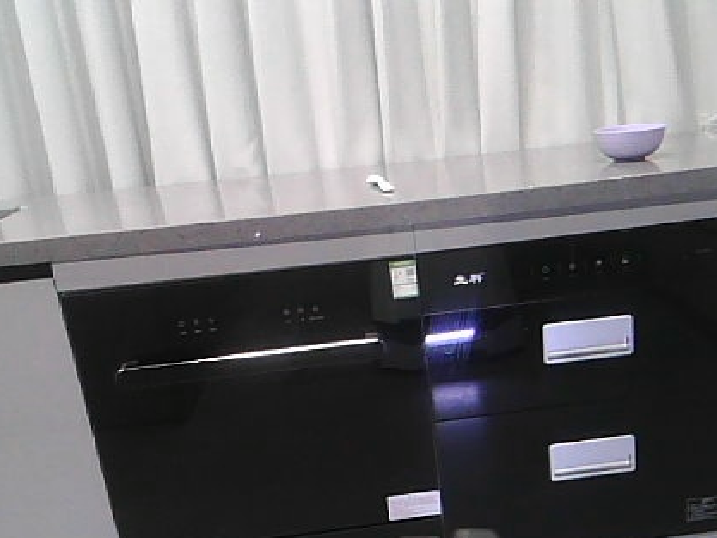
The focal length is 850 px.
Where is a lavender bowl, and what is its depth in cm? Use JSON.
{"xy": [630, 140], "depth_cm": 155.2}
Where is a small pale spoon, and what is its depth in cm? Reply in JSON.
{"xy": [377, 181], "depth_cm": 160.8}
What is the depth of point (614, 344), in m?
1.54
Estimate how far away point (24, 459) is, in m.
1.48
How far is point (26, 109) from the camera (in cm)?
192.8
